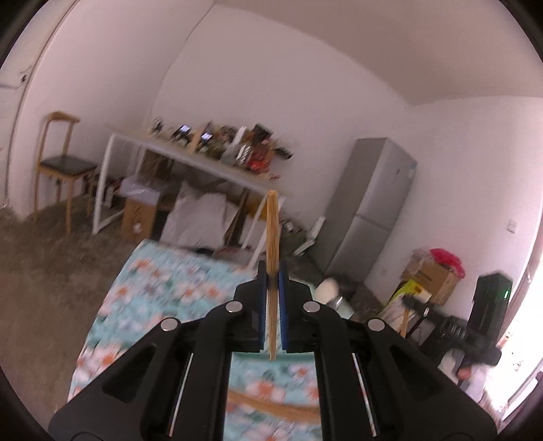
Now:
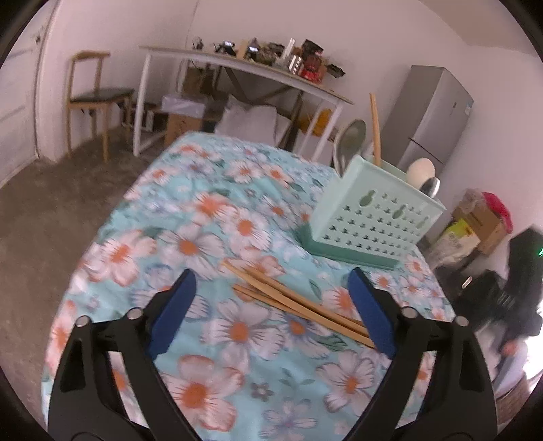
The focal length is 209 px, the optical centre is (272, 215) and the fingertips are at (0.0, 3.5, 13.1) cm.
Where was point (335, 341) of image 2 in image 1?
[258, 415]
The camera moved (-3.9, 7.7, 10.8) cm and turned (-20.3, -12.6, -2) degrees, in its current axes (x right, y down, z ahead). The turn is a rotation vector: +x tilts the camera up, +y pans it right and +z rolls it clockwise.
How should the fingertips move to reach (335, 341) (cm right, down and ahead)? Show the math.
Match in image 1: (258, 415)
Lens distortion: too large to triangulate
Depth ≈ 17.2 cm
Right of the camera ≈ 6.2 cm
Down from the camera ≈ 12.4 cm
From the fingertips = (right, down, depth) - fingertips = (6.2, 12.4, 17.2) - (0.0, 3.5, 13.1) = (6.2, 8.9, 4.1) cm
Between the fingers? no
